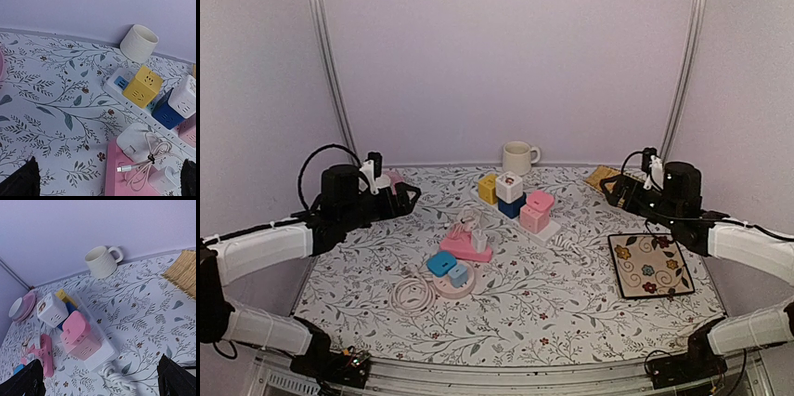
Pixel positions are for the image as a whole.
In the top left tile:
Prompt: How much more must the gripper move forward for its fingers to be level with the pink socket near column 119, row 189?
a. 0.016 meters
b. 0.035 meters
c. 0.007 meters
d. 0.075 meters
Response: d

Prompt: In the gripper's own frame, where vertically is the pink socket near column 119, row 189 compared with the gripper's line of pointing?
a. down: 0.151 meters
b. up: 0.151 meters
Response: a

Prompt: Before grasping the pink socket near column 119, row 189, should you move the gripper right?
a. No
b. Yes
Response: b

